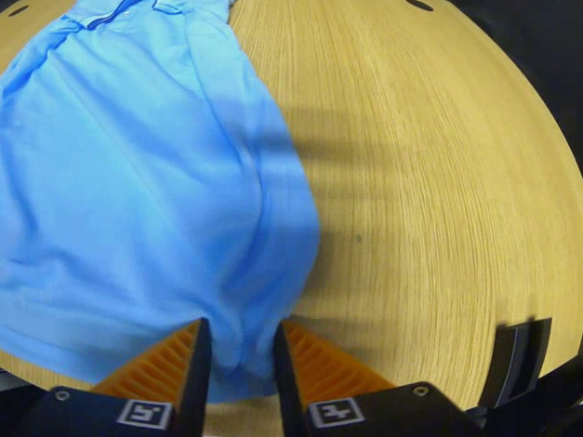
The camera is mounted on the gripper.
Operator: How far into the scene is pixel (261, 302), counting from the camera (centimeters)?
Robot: 13.7 cm
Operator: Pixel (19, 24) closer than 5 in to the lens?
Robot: No
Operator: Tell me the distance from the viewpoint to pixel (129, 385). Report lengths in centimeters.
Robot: 7.5 cm
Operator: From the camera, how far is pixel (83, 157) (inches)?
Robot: 5.8 in
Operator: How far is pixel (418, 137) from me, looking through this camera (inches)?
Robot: 7.9 in
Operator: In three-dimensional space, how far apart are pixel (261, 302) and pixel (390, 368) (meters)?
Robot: 0.082 m
